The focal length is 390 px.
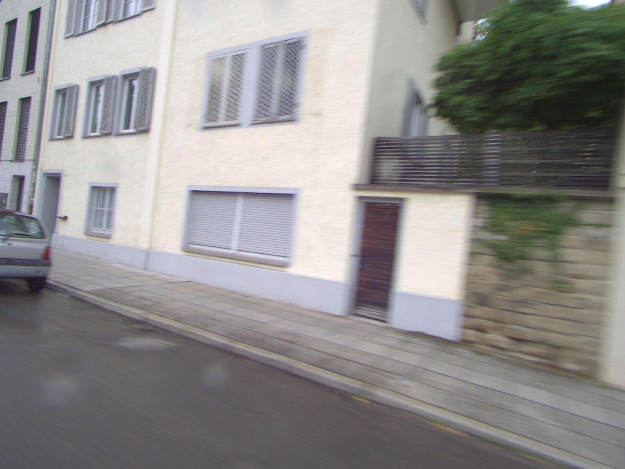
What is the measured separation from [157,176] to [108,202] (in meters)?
2.52

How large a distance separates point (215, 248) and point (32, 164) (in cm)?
926

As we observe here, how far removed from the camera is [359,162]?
7688 millimetres

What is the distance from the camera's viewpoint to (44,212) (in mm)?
13688

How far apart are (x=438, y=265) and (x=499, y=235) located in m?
1.07

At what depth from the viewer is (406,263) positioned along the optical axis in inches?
280

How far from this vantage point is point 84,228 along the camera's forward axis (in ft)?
40.0

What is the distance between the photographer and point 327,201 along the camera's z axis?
7.94 meters

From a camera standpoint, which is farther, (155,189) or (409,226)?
(155,189)

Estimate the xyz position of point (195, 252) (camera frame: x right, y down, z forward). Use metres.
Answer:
(-2.97, 0.44, 9.59)

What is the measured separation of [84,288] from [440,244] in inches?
276

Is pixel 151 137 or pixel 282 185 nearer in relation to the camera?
pixel 282 185

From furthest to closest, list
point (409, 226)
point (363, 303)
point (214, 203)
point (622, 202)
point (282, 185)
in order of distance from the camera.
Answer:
1. point (214, 203)
2. point (282, 185)
3. point (363, 303)
4. point (409, 226)
5. point (622, 202)

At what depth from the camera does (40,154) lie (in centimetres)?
1372

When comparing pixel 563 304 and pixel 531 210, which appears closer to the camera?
pixel 563 304

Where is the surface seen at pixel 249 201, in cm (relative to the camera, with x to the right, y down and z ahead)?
(-153, -75, 913)

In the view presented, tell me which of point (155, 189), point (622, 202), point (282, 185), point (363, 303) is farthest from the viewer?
point (155, 189)

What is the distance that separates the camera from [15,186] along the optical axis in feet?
47.3

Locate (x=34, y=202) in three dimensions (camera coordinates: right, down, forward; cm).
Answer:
(-1017, -113, 1366)

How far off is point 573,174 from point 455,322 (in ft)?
9.80

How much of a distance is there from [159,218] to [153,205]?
16.4 inches

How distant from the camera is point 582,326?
19.0ft

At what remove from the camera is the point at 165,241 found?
405 inches
